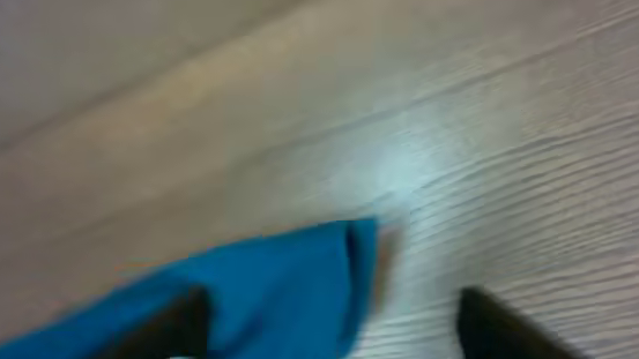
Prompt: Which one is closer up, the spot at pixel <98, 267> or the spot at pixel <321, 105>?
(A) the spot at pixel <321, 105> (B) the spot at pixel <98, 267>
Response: A

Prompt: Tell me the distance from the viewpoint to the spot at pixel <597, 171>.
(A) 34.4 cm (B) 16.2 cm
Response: A

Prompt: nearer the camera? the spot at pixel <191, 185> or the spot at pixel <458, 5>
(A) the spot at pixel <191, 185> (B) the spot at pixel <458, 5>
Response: B

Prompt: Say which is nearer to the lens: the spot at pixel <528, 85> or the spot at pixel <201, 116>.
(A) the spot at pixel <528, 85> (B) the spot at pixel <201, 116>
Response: A

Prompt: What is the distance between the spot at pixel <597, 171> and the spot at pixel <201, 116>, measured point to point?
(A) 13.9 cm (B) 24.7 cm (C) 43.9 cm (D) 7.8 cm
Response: C

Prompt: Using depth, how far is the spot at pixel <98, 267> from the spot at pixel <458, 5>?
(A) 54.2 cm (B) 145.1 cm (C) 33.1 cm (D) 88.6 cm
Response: A

